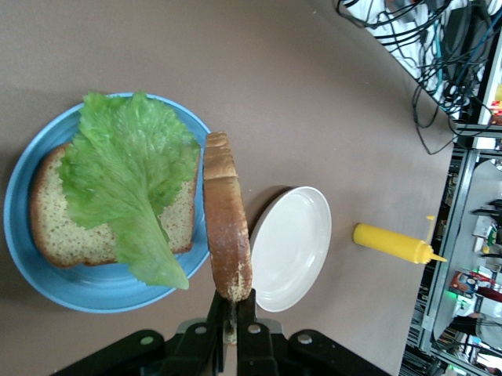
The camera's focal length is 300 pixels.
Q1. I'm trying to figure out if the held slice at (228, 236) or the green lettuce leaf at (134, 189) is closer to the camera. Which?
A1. The held slice.

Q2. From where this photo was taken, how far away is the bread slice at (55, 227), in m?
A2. 0.235 m.

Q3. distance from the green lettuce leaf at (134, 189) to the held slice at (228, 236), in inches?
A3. 5.8 in.

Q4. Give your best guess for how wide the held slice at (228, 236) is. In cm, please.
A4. 1.7 cm.

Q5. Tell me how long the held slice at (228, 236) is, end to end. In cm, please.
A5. 8.9 cm.

